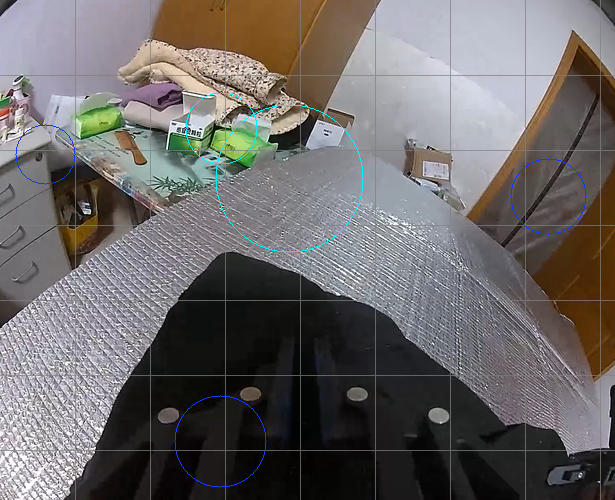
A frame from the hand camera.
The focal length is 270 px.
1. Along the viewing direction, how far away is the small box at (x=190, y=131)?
49.6cm.
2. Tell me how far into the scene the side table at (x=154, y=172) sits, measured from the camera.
43.8cm.
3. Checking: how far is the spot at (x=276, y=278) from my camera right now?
17.1cm.
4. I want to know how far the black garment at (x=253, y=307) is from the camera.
14.7cm.
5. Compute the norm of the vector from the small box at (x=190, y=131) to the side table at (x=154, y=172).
12.9cm.
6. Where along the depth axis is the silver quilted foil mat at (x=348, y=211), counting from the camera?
29.9cm.
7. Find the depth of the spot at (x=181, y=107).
54.1cm.
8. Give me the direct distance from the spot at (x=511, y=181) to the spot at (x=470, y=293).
153.5cm.
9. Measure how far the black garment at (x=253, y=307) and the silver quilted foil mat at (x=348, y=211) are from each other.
18.7cm.
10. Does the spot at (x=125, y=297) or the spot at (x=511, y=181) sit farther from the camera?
The spot at (x=511, y=181).
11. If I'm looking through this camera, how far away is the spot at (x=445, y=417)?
6.7cm.
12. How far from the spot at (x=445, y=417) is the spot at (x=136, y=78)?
98.5cm.
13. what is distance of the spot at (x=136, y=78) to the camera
57.6cm.
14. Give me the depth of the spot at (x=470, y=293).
27.7cm.
